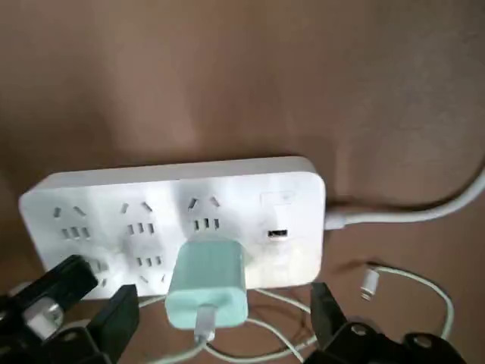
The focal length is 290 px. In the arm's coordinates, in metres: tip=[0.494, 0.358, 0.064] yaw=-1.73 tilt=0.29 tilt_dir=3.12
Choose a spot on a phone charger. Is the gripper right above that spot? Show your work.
Phone charger: at (206, 281)
Spot straight below the gripper: (227, 286)
Error right in the image ≈ -0.011 m
Error up in the image ≈ 0.003 m
Image right, in the arm's axes = (cos(yaw), sin(yaw)) = (cos(-1.73), sin(-1.73)) = (-0.159, -0.987)
Image up, in the arm's axes = (-sin(yaw), cos(yaw)) = (0.987, -0.159)
Move = error right × image right + error up × image up = -0.011 × (-0.159, -0.987) + 0.003 × (0.987, -0.159) = (0.005, 0.010) m
New position = tip + move = (0.494, 0.358) + (0.005, 0.010) = (0.499, 0.368) m
Distance to move = √(0.005² + 0.010²) = 0.011 m
Lined up (within 0.02 m)? 0.011 < 0.02, so yes
